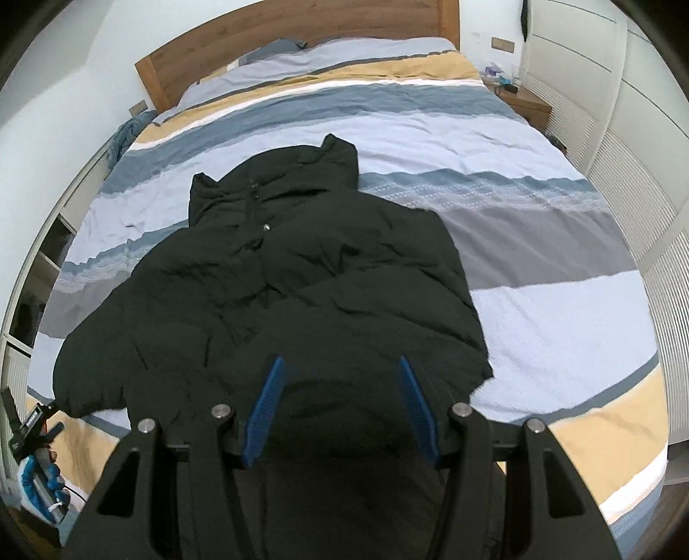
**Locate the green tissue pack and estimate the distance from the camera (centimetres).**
no green tissue pack in view

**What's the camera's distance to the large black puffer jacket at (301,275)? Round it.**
34 centimeters

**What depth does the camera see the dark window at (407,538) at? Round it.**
dark window not found

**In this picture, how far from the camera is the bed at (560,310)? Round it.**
30 centimeters

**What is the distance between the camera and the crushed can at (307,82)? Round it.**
not in frame

